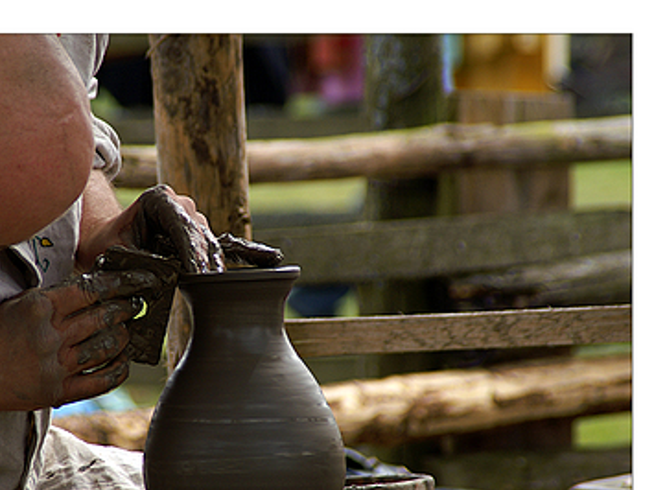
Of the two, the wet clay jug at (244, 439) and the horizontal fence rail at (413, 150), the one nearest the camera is the wet clay jug.
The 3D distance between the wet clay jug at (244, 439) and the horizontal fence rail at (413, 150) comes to 1.22 metres.
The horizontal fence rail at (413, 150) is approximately 0.07 metres in width.
